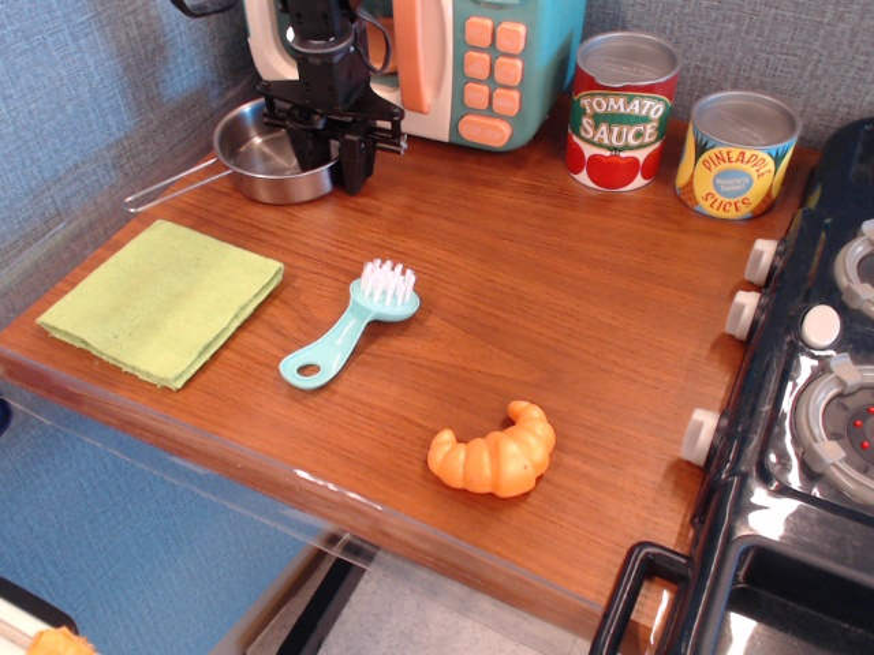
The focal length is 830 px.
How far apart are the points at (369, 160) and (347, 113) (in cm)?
5.0
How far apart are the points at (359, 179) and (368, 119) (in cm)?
4.0
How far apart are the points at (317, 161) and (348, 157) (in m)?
0.042
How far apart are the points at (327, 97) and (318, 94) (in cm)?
0.6
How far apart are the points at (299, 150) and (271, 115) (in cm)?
3.1
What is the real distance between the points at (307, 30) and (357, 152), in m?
0.080
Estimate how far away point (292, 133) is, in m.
0.539
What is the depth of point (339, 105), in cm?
51.5
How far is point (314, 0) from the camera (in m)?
0.470
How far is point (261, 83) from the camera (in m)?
0.541
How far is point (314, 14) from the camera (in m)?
0.476
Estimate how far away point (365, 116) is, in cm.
51.5
